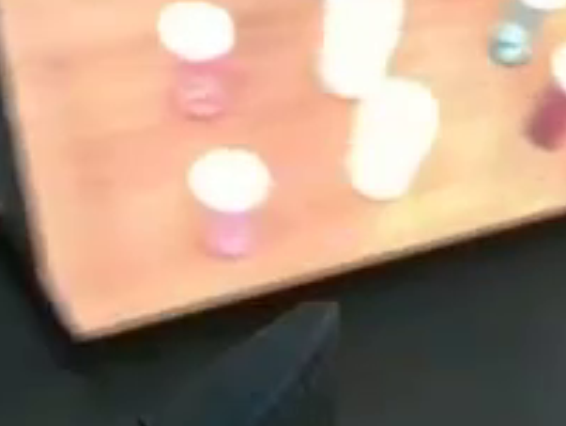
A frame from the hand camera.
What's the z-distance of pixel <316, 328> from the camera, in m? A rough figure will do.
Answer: Approximately 0.10 meters.
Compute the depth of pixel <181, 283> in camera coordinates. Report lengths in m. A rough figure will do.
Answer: I'd estimate 0.42 meters.
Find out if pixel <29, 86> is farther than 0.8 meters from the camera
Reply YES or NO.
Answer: NO.
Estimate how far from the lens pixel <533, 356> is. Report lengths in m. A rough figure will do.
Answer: 0.45 meters from the camera.
